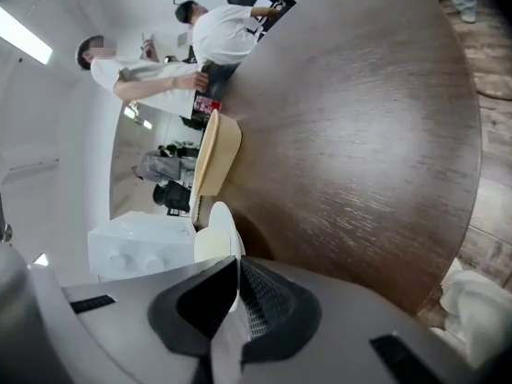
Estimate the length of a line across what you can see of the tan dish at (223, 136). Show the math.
True span ≈ 14.5 cm
Opposite edges: (203, 196), (229, 118)
Span in pixels = √((229 - 203)² + (196 - 118)²) = 82 px
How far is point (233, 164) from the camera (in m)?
0.224
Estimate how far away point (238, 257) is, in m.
0.102
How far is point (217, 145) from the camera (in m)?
0.203
